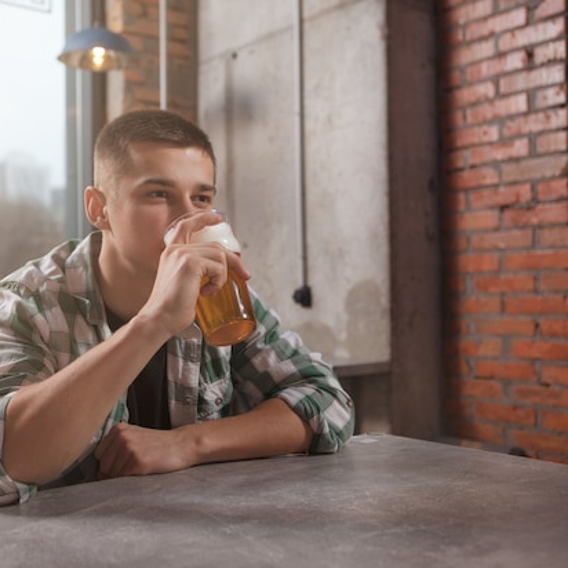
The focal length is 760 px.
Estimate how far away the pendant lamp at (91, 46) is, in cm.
309.4
